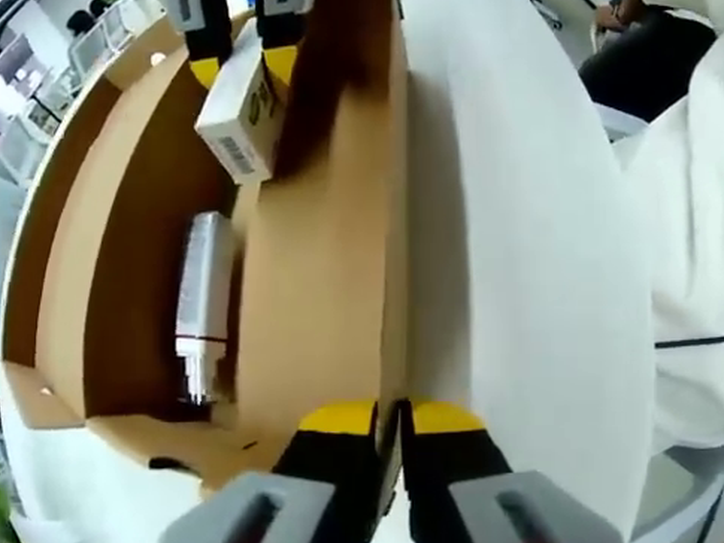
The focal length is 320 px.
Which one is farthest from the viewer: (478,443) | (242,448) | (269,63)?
(269,63)

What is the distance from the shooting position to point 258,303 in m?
0.18

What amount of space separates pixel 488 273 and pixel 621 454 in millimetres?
151

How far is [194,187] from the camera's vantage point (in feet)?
0.63

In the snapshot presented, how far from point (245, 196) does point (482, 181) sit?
0.539ft

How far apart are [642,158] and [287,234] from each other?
0.914 ft

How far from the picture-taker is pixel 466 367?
0.16m

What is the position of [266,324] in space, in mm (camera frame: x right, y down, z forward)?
(-57, 32, 181)

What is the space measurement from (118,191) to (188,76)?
0.337 ft

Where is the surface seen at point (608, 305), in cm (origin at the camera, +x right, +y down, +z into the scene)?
(14.8, 2.2, 14.8)

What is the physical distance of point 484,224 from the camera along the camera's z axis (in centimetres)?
17.9

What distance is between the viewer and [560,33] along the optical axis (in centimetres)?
109.2

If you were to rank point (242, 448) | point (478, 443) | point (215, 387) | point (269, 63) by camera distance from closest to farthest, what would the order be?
point (478, 443) < point (242, 448) < point (269, 63) < point (215, 387)

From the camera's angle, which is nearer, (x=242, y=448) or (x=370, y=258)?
(x=242, y=448)

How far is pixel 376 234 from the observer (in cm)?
18.8

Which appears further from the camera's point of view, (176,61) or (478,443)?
(176,61)

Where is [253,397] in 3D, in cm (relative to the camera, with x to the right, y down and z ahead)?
(-6.5, 7.4, 16.8)

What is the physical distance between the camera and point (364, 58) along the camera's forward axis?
0.693 feet

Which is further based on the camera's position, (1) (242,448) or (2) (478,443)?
(1) (242,448)

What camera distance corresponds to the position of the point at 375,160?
197 mm

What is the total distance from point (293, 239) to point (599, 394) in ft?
0.69

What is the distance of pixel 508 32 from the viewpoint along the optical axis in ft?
0.75

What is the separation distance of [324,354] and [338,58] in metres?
0.22
